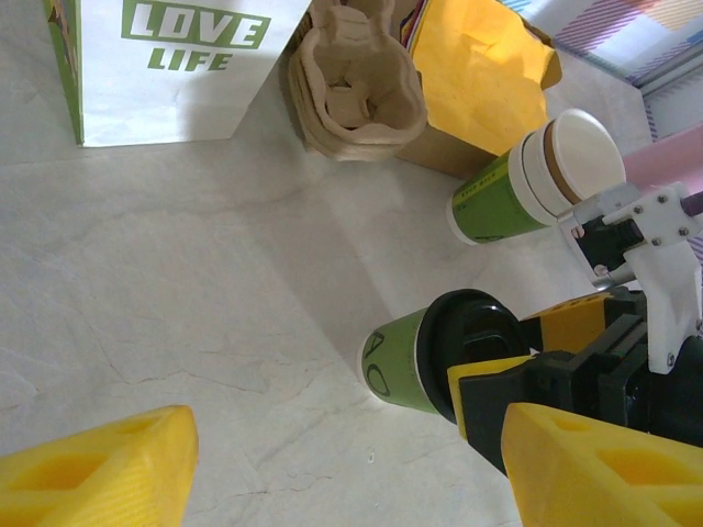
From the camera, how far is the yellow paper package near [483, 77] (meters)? 0.479m from the camera.
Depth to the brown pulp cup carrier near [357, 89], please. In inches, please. That's 15.4in.
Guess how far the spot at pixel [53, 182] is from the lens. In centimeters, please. Roughly 28.5cm from the viewpoint.
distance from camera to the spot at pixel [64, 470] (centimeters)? Roughly 7.1cm.
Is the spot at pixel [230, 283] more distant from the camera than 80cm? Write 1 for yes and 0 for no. 0
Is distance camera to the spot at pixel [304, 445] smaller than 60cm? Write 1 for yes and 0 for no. 1
